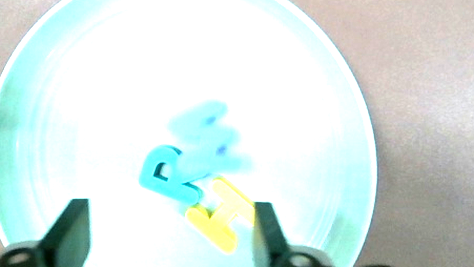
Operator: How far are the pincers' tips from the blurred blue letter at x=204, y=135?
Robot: approx. 6.2 centimetres
